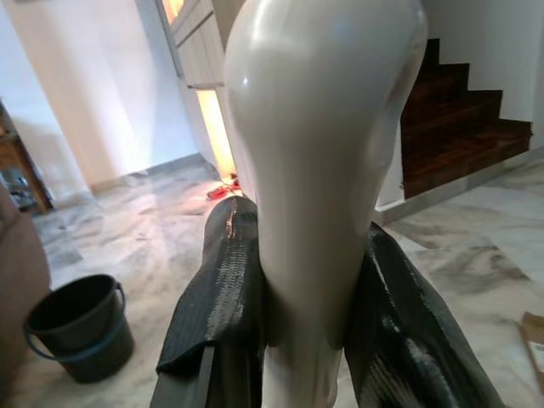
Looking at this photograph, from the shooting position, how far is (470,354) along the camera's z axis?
0.060 m

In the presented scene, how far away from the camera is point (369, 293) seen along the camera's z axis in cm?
6.4

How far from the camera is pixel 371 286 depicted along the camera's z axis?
0.064 meters

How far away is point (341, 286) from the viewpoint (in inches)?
2.52

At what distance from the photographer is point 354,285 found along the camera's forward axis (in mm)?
67

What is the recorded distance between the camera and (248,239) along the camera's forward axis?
7.0cm

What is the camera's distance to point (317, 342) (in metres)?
0.073

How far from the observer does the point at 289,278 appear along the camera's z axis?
0.203 ft

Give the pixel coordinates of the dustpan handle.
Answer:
(324, 171)

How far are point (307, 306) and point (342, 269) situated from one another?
0.40 inches

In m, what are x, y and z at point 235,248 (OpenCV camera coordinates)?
(-0.008, 0.009, 0.067)

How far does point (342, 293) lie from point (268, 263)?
0.015 m

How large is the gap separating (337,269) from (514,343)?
45.70 inches

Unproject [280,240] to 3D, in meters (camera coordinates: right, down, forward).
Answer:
(0.001, 0.006, 0.058)

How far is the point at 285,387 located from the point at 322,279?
0.042 meters
